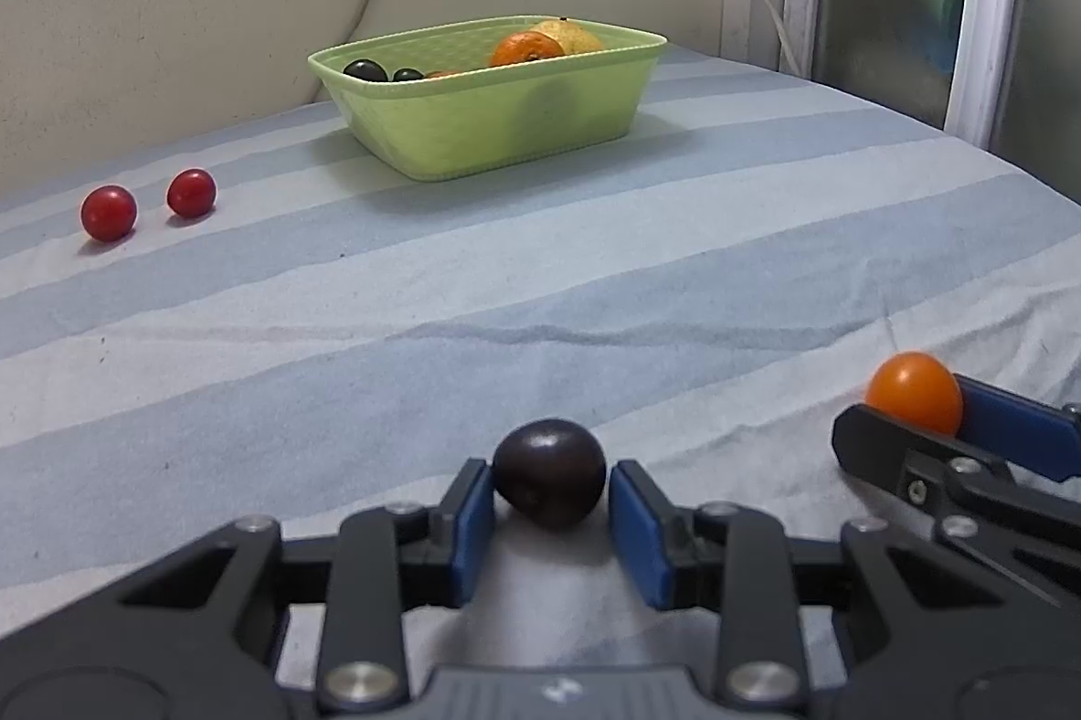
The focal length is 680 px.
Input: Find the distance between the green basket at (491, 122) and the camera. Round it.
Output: 31 centimetres
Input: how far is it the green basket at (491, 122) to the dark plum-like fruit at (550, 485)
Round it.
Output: 21 centimetres
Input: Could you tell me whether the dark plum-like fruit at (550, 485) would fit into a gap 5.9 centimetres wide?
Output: yes
